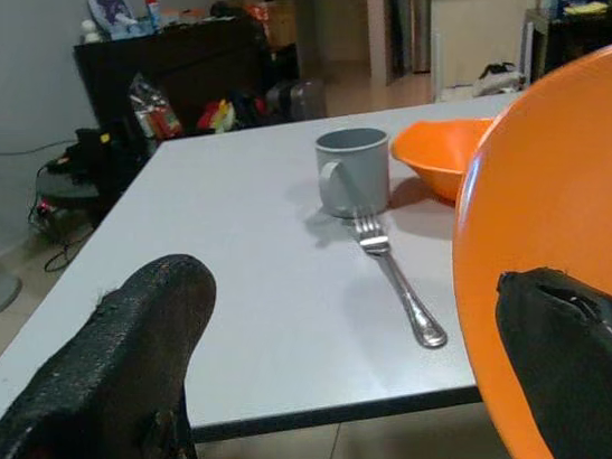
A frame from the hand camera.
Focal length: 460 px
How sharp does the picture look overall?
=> Somewhat soft and grainy
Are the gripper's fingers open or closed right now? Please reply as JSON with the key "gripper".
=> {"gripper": "open"}
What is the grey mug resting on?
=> The grey mug is resting on the white table.
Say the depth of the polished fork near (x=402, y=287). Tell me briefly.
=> Roughly 362 millimeters from the viewpoint.
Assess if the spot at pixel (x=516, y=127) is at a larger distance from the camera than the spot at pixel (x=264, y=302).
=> no
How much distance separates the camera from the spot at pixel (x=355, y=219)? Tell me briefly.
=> 471 millimeters or so.
